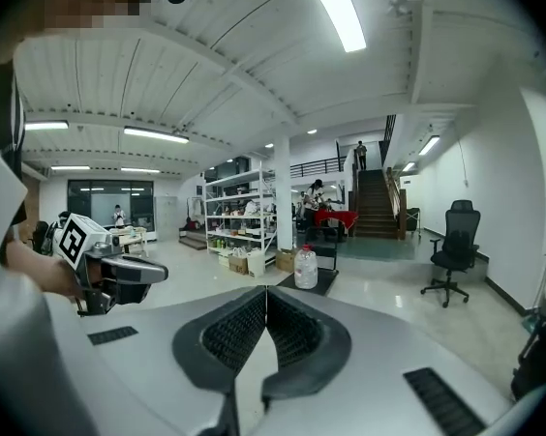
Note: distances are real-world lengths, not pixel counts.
### How far is the spot at <367, 137> away from the spot at <361, 226>? A rough figure will do. Reply in plain English.
Straight-line distance, the spot at <367, 137> to the spot at <361, 226>: 22 feet.

### The spot at <286, 108> vs the spot at <212, 260>: is the first one farther from the camera?
Nope.

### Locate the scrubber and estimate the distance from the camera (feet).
I can't spot any scrubber.

